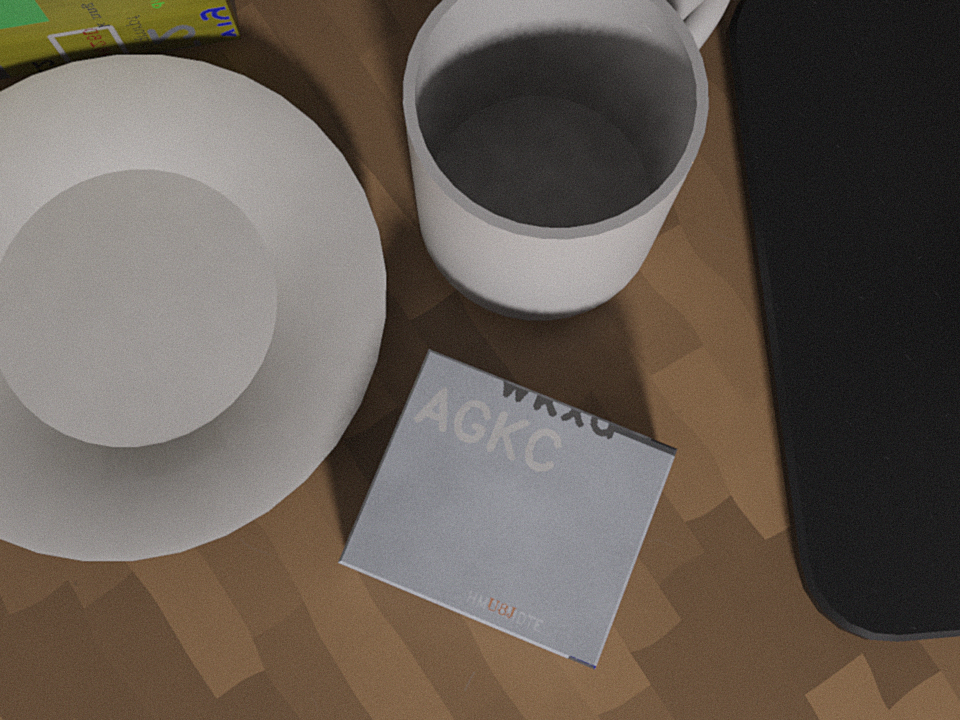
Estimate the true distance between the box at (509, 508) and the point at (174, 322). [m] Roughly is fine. It comes to 0.12 m.
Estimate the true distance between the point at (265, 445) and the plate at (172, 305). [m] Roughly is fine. It comes to 0.06 m.
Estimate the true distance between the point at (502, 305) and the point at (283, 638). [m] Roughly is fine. It comes to 0.12 m.
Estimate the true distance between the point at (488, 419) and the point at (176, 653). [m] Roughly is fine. It comes to 0.12 m.
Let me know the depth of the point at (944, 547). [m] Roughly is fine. 0.35 m or so.
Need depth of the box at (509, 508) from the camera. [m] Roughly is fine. Somewhere near 0.33 m.
